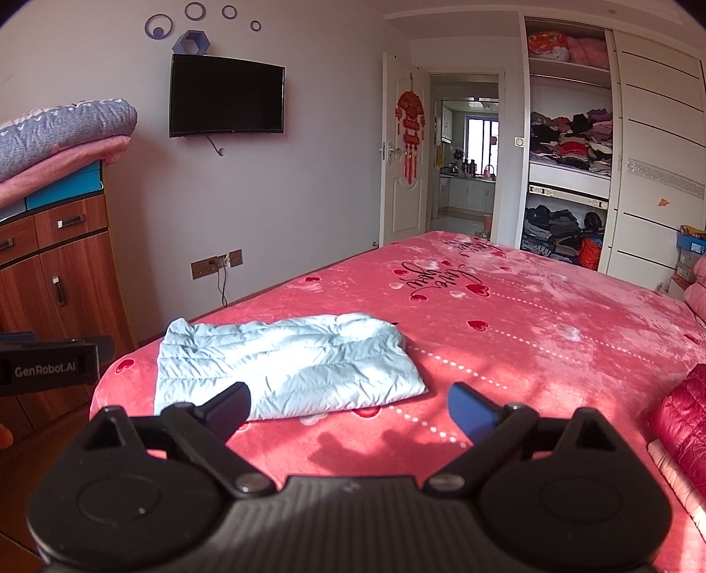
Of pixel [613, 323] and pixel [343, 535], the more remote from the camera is pixel [613, 323].
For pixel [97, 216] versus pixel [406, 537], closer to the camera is pixel [406, 537].
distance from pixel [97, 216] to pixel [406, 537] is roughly 117.4cm
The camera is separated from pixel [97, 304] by 87.1cm.
